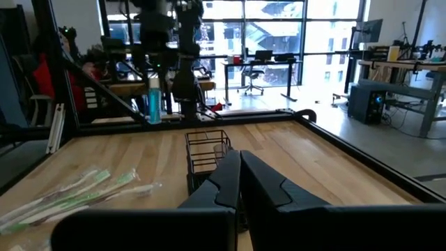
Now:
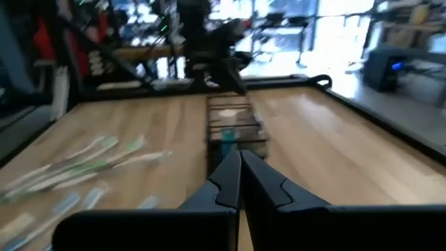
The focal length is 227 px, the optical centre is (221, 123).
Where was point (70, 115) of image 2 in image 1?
[64, 149]
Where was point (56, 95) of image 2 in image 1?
[52, 129]
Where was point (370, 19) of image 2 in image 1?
[349, 57]
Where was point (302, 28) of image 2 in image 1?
[289, 65]
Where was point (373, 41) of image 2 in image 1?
[356, 76]
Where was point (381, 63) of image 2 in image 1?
[364, 97]
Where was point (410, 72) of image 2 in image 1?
[391, 106]
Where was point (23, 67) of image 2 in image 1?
[17, 100]
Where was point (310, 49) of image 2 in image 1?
[299, 84]
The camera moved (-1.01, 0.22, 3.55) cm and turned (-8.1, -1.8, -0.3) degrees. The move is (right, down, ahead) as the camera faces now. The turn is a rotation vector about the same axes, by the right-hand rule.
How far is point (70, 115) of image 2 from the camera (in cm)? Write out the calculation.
Match in image 1: (64, 149)
Lens distortion: small
Without the rotation = (64, 149) rotated by (8.1, 1.8, 0.3) degrees = (75, 116)
Shift in x = 75 - 70 = 5 px, too small to triangulate
Depth by eye ~ 58.1 cm
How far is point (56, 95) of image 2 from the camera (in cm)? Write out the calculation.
Match in image 1: (52, 129)
Lens distortion: small
Without the rotation = (52, 129) rotated by (8.1, 1.8, 0.3) degrees = (62, 96)
Shift in x = 62 - 56 = 6 px, too small to triangulate
Depth by eye ~ 58.4 cm
